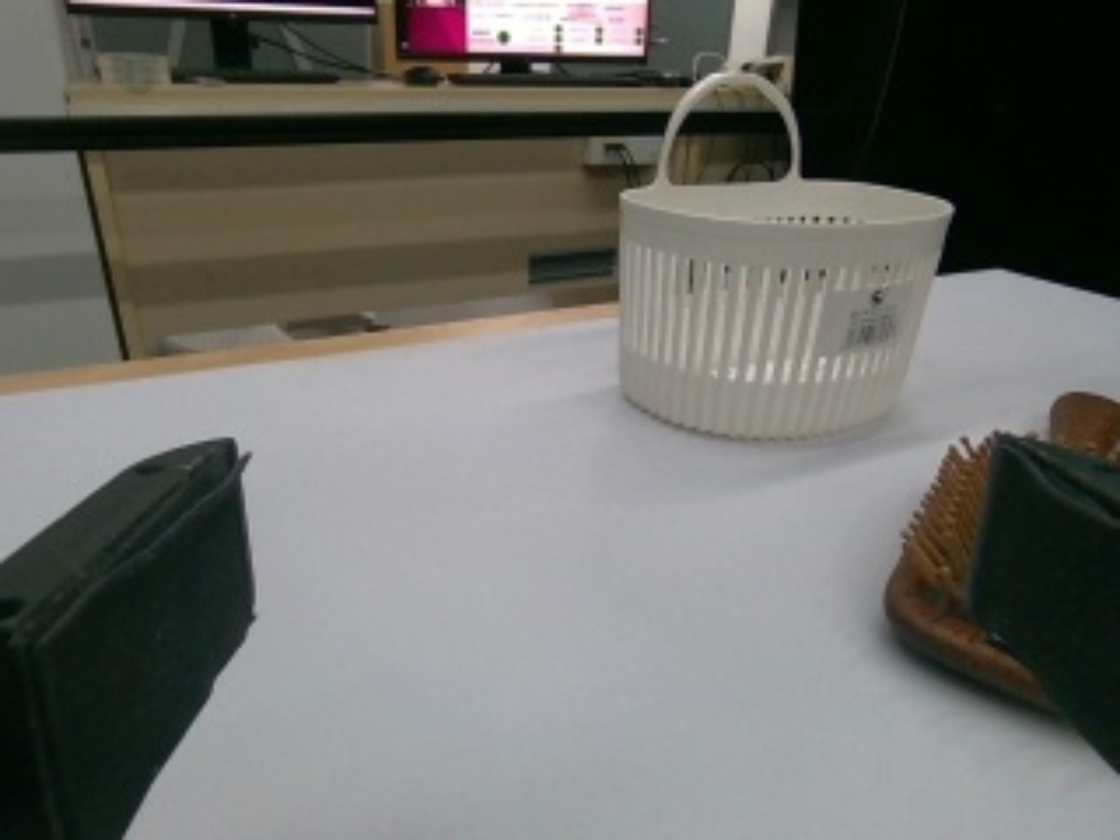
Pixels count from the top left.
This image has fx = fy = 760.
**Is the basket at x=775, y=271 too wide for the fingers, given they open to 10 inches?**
nope

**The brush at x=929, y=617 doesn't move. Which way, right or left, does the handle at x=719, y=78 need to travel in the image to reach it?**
right

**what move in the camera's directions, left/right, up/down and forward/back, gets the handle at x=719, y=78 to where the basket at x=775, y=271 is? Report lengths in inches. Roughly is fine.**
right 0; down 4; back 3

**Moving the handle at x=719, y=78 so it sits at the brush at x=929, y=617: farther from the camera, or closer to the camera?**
closer

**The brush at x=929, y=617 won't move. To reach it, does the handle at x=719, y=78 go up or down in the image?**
down

